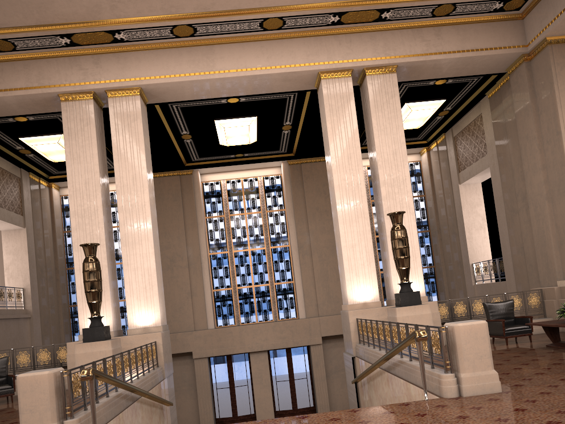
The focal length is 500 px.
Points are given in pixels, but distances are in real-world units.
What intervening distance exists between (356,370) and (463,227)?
794 centimetres

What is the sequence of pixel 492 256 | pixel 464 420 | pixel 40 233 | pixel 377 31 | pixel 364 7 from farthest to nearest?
pixel 492 256, pixel 40 233, pixel 377 31, pixel 364 7, pixel 464 420

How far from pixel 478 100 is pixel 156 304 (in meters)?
10.5

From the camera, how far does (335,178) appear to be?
11322 millimetres

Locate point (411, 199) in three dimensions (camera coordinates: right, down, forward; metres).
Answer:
(2.88, -0.26, 11.32)

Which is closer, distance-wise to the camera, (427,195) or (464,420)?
(464,420)

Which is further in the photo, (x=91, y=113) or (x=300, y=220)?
(x=300, y=220)

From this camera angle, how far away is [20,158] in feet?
50.5

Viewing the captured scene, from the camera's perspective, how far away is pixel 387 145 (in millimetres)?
11529

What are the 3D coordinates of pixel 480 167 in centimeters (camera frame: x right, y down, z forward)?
(581, -128, 1499)

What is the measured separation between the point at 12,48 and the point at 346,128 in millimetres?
7306

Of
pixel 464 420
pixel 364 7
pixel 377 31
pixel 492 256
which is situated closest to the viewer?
pixel 464 420

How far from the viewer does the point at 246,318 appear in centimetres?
1781

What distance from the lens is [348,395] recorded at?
1102 centimetres

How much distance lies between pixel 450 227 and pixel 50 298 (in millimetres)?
13674

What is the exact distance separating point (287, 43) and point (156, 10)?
2.89m

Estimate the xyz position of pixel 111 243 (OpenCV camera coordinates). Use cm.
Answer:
(-384, 71, 1125)

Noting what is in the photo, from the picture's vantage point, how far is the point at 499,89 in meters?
13.6

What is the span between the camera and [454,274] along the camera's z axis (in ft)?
56.2

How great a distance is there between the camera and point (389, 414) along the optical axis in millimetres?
4969

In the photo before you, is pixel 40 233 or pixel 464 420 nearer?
pixel 464 420

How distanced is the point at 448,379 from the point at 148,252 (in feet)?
23.7

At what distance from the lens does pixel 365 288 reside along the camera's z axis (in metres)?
10.9
